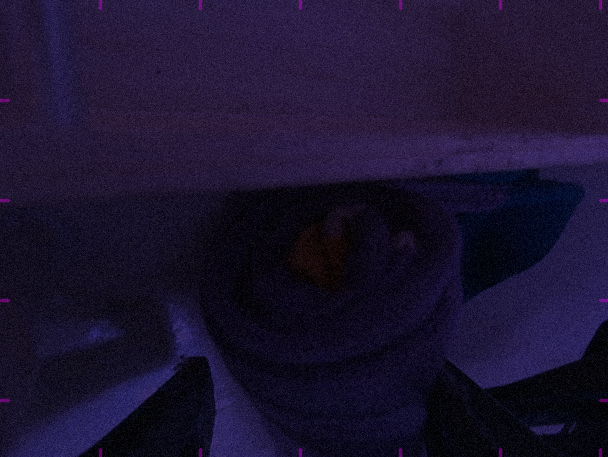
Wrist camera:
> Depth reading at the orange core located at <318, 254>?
8.6 centimeters.
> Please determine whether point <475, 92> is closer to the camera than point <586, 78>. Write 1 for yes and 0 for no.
0
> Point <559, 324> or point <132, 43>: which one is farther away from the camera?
Point <559, 324>.
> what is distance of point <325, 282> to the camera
8.3 centimeters.
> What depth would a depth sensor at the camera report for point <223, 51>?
9.0 centimeters.
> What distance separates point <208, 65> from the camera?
8.9 centimeters.
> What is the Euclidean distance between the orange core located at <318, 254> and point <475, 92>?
7.2 centimeters.
